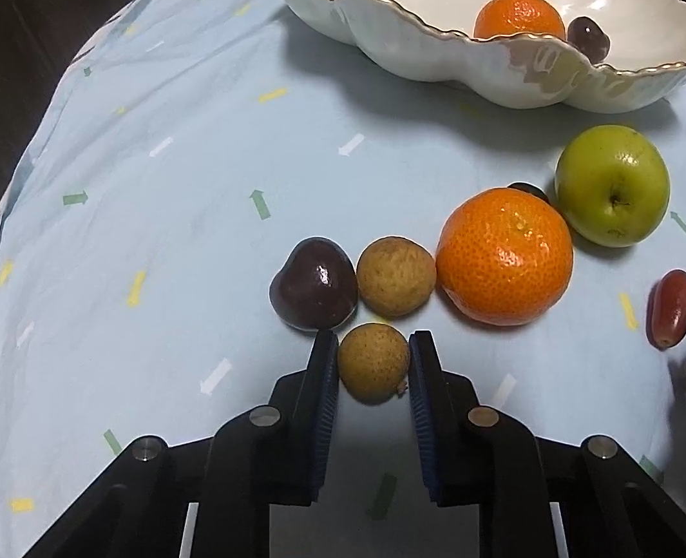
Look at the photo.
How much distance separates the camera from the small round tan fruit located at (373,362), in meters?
The depth is 0.110 m.
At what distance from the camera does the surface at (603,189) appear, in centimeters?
11.5 cm, roughly.
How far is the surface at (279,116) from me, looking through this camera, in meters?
0.178 m from the camera.
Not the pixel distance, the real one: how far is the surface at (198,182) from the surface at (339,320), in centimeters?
I get 9.4 cm.
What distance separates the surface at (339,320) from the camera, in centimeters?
The depth is 12.2 cm.
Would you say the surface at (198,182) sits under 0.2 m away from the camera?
yes
